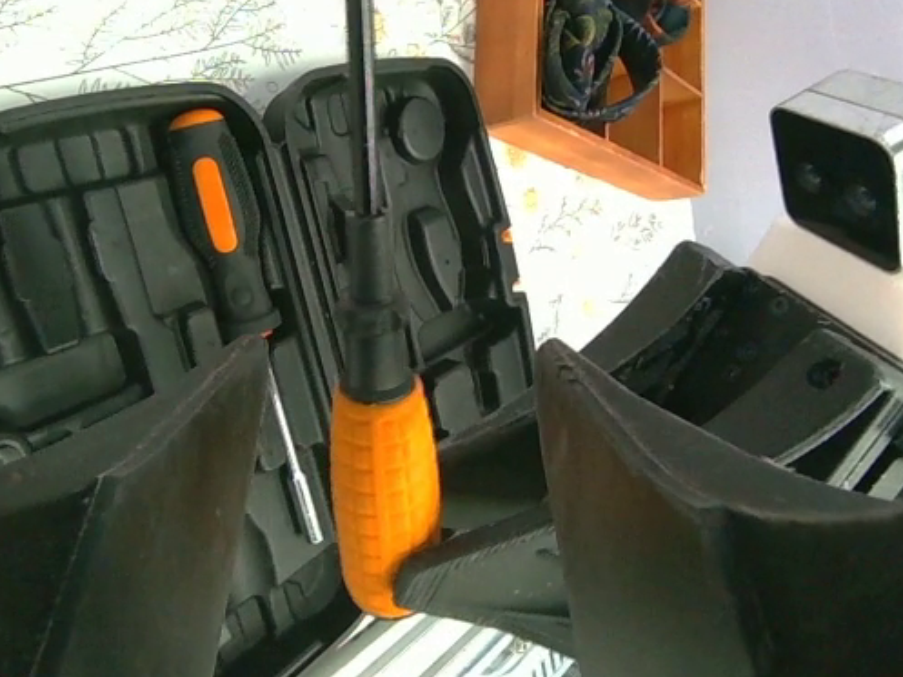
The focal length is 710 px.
As seen in the photo, from the gripper the black tool case @ x=57, y=284 is off to the left.
In image terms, the vertical direction the black tool case @ x=57, y=284 must move to reach the orange-and-black screwdriver @ x=211, y=178 is up.
If the robot picked up the black tool case @ x=57, y=284, it would carry it to the orange-and-black screwdriver @ x=211, y=178 by moving it to the right in the frame.
